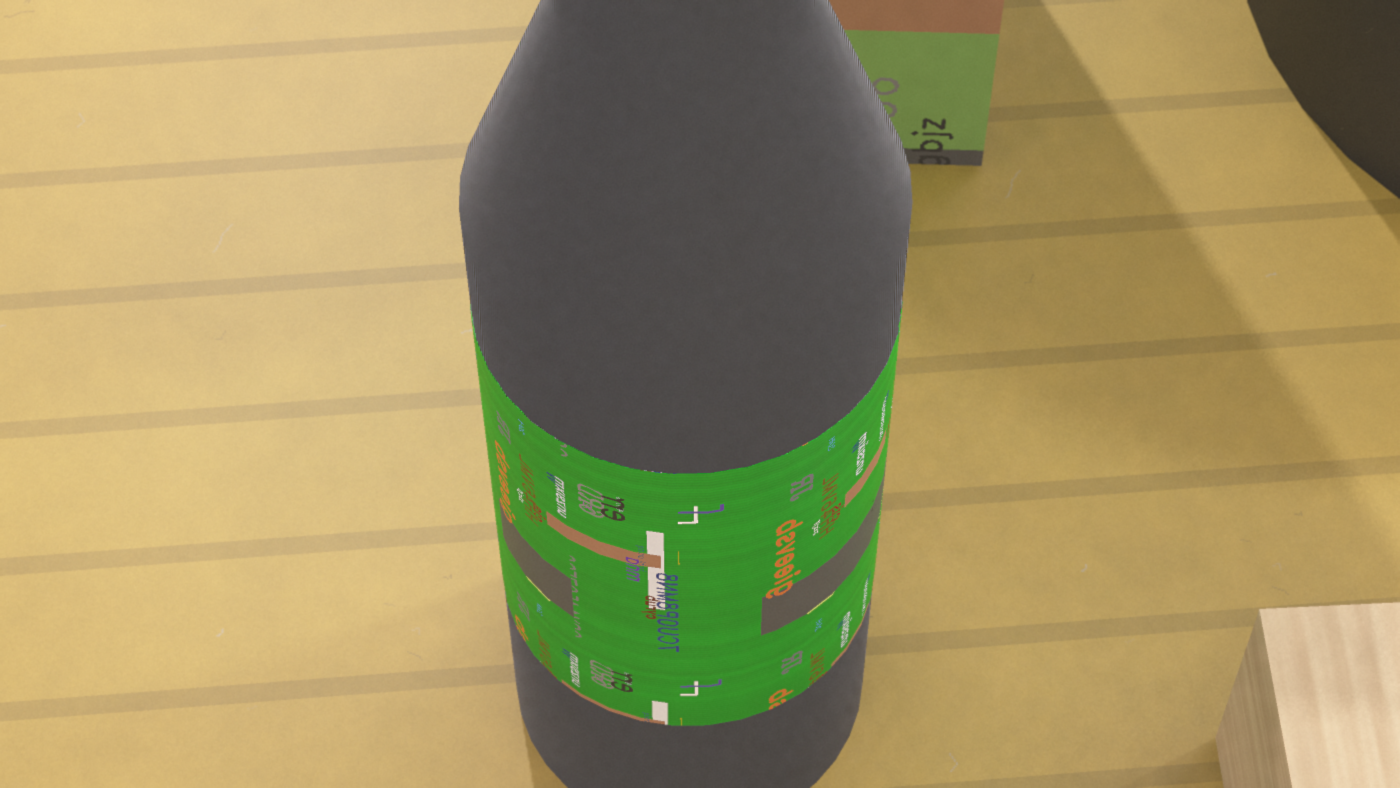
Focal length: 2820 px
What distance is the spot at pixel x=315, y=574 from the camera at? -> About 0.500 m
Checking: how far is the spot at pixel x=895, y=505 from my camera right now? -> About 0.507 m
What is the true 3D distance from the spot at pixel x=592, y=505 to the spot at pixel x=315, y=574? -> About 0.124 m
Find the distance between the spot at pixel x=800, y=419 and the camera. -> About 0.373 m
